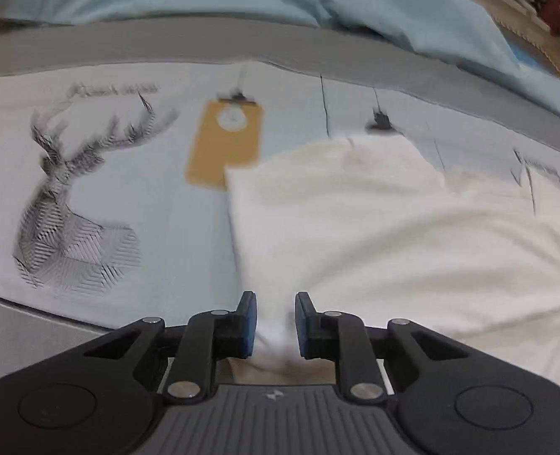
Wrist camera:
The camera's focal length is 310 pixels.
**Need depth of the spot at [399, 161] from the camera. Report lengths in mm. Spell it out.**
Two hundred seventy-seven millimetres.

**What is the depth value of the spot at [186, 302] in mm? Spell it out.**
Two hundred five millimetres.

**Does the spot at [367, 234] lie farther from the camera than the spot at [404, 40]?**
Nope.

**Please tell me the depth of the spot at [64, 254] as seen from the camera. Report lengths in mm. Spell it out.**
Two hundred four millimetres.

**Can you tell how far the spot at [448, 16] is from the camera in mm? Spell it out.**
Four hundred nineteen millimetres.

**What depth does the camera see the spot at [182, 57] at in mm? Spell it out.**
Three hundred forty-eight millimetres.

